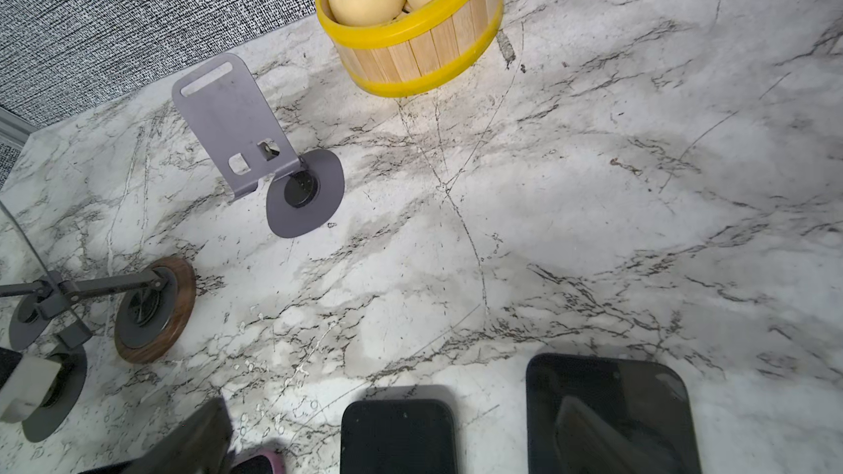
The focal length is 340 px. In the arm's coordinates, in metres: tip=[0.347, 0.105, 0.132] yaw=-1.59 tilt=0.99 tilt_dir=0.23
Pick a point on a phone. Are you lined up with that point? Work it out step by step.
Phone: at (397, 435)
Going straight down, the gripper lands at: (470, 421)
Error right in the image ≈ -0.043 m
Error up in the image ≈ -0.008 m
Image right, in the arm's axes = (cos(yaw), sin(yaw)) = (cos(-1.59), sin(-1.59)) = (-0.019, -1.000)
Image up, in the arm's axes = (-sin(yaw), cos(yaw)) = (1.000, -0.019)
Move = error right × image right + error up × image up = -0.043 × (-0.019, -1.000) + (-0.008) × (1.000, -0.019) = (-0.007, 0.043) m
Target = tip + move = (0.347, 0.105) + (-0.007, 0.043) = (0.340, 0.148) m
Distance to move = √((-0.007)² + 0.043²) = 0.044 m
Lined up (within 0.02 m)? 0.044 ≥ 0.02, so no
